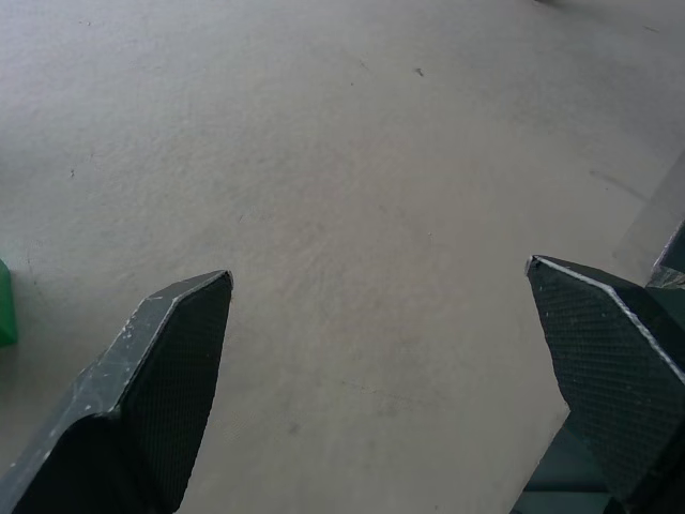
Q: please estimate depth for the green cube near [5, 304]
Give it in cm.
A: 13.6 cm
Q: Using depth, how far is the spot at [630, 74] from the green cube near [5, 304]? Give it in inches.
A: 16.4 in
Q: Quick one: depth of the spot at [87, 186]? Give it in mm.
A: 172 mm
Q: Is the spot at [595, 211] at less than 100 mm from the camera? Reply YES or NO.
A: NO
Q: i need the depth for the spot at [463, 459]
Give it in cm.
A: 14.2 cm
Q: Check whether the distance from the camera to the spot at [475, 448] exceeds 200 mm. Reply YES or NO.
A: NO
